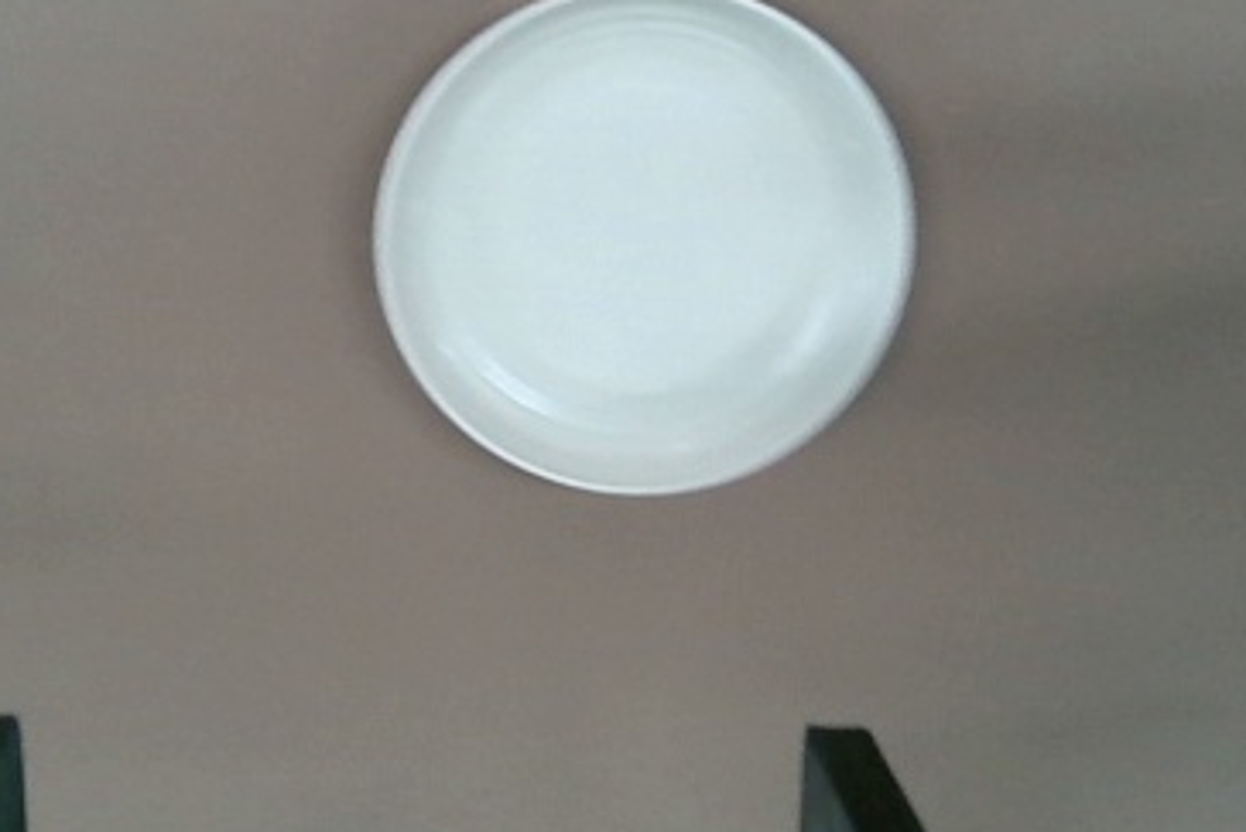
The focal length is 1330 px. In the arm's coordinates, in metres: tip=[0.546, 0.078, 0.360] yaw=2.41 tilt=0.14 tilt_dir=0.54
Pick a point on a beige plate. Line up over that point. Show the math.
Beige plate: at (645, 234)
Going straight down, the gripper lands at: (512, 199)
Offset right in the image ≈ 0.051 m
Offset up in the image ≈ -0.013 m
Image right, in the arm's axes = (cos(yaw), sin(yaw)) = (cos(2.41), sin(2.41)) = (-0.744, 0.668)
Image up, in the arm's axes = (-sin(yaw), cos(yaw)) = (-0.668, -0.744)
Move = offset right · image right + offset up · image up = 0.051 · (-0.744, 0.668) + (-0.013) · (-0.668, -0.744) = (-0.029, 0.044) m
Goal = tip + move = (0.546, 0.078) + (-0.029, 0.044) = (0.517, 0.122) m
Length of the move = √((-0.029)² + 0.044²) = 0.053 m
Lined up already (within 0.02 m)? 0.053 ≥ 0.02, so no
